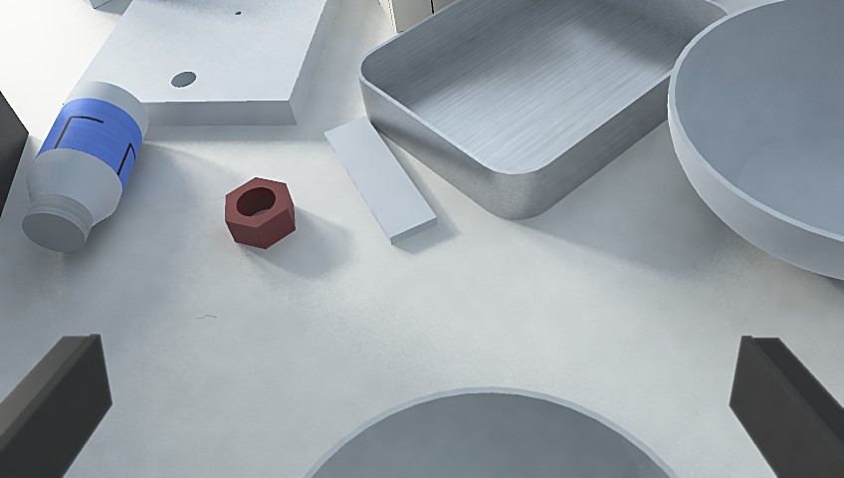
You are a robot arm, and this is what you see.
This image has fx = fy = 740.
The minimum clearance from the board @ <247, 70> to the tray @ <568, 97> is 4.1 centimetres.
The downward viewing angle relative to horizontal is 49°.
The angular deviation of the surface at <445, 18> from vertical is 0°.
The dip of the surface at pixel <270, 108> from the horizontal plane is 90°.
